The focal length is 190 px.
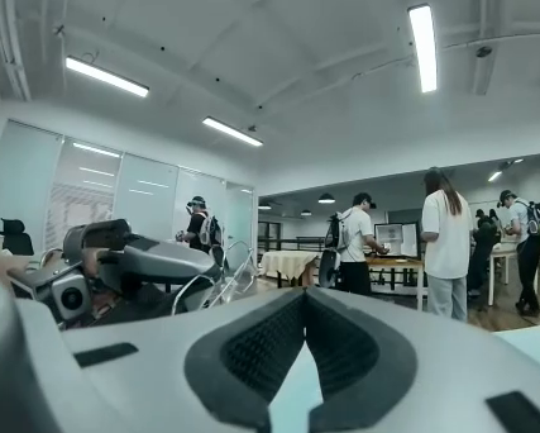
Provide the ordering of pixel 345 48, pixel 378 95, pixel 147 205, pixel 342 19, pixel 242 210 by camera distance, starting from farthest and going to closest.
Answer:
pixel 242 210 → pixel 147 205 → pixel 378 95 → pixel 345 48 → pixel 342 19

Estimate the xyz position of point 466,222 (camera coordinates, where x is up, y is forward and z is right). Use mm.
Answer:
(-97, 1112, 1632)

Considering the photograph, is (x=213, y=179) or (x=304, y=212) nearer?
(x=213, y=179)

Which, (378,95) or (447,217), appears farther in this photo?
(378,95)

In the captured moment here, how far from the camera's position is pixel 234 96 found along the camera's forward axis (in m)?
3.48

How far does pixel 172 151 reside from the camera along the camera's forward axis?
4132 mm

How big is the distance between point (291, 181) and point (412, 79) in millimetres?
3454

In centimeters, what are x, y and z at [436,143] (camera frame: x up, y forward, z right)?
(123.4, 239.9, 288.3)

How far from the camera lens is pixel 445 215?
3.753ft

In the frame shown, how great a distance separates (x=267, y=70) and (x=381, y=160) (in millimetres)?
2698

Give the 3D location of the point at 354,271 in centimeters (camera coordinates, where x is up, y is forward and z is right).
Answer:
(-61.9, 192.2, 90.0)

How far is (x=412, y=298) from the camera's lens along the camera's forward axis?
243.1cm

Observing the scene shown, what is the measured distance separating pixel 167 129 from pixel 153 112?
519 millimetres

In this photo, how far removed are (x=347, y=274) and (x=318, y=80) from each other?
321.3cm

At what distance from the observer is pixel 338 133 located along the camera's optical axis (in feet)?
12.58

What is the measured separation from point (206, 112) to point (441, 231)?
4.78 meters

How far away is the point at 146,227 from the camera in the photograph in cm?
383.3

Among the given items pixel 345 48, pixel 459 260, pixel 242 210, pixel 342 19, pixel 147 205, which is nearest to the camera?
pixel 459 260

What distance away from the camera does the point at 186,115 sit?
4195 mm

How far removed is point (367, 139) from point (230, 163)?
350.7 cm

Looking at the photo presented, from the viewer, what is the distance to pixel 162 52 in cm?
241.2

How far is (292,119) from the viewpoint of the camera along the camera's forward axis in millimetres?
4122

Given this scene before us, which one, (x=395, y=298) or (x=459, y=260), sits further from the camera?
(x=395, y=298)
